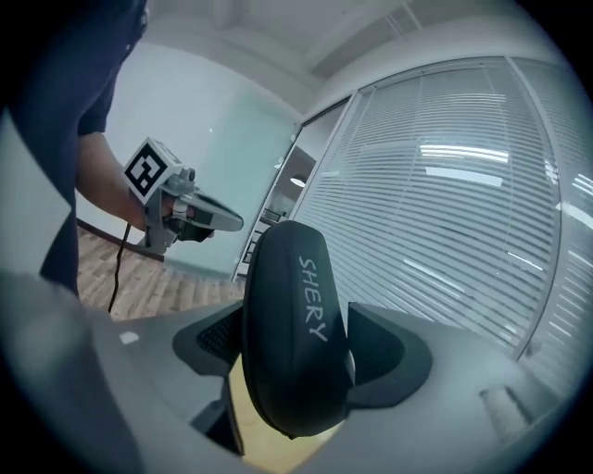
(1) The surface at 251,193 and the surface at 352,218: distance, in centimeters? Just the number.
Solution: 138
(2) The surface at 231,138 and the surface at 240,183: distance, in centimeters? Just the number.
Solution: 53
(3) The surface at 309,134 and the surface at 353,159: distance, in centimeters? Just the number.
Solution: 157
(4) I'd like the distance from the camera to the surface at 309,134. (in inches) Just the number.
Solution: 71
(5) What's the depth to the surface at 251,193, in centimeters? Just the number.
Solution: 162
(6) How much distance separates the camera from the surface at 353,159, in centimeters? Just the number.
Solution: 65
